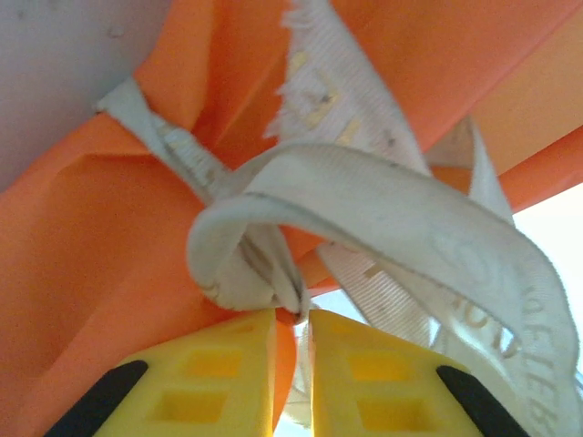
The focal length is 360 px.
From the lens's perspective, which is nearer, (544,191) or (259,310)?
(259,310)

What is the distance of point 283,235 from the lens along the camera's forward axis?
8.4 centimetres

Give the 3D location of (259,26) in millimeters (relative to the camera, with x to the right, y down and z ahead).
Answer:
(-6, -34, 64)

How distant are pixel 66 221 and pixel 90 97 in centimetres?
4.7

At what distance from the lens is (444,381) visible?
60mm

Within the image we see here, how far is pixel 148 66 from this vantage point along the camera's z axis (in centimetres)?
7.3

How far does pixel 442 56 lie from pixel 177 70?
0.053 metres

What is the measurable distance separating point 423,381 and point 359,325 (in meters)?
0.021

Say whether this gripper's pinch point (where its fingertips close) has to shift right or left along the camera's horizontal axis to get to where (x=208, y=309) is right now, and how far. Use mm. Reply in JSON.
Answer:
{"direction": "left", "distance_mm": 19}

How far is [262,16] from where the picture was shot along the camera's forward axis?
6.3 centimetres

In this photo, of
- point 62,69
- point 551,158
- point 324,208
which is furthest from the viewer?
point 551,158

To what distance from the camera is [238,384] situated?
59 mm

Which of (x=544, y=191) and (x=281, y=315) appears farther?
(x=544, y=191)

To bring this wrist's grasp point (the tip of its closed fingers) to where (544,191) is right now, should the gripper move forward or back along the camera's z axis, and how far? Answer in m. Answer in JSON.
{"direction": "forward", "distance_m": 0.023}

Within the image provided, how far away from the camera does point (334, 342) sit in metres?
0.073

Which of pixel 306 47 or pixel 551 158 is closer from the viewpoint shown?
pixel 306 47

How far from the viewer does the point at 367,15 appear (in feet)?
0.208

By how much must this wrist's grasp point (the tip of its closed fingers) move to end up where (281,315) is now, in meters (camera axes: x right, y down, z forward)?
(-0.003, -0.004, -0.004)

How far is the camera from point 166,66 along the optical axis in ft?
0.226

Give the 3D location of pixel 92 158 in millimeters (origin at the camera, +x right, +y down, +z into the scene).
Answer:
(-38, -11, 68)

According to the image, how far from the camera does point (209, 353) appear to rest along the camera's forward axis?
0.071 metres

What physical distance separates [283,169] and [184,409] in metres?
0.045

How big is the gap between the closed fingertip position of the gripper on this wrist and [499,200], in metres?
0.070

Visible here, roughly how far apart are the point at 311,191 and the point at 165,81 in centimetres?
3.7

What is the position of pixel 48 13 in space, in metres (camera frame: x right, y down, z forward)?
(-0.052, -0.044, 0.075)

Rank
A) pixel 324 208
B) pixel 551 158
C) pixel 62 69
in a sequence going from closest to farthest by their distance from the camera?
pixel 324 208 → pixel 62 69 → pixel 551 158
